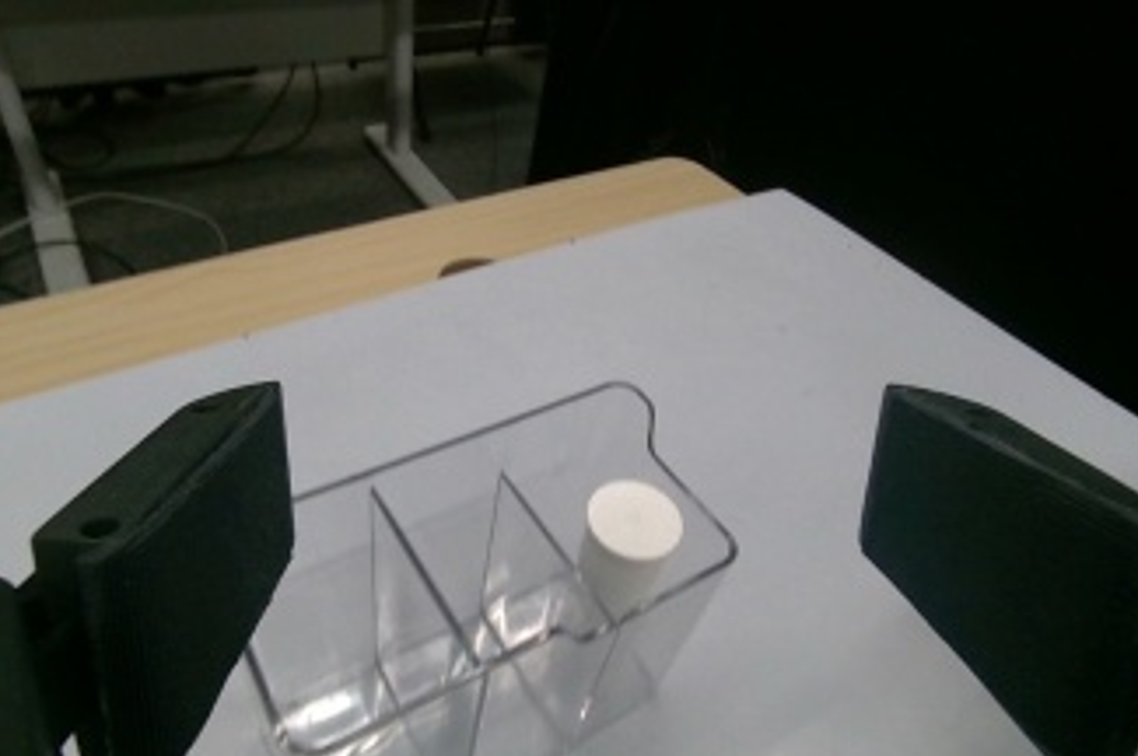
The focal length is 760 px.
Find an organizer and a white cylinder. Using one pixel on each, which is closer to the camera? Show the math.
Organizer: pixel (390, 656), depth ≈ 24.9 cm
White cylinder: pixel (635, 519), depth ≈ 20.9 cm
Comparison: 20.9 < 24.9
Answer: white cylinder
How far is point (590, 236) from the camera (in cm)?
51.2
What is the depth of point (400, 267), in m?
0.46
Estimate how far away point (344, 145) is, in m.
1.80
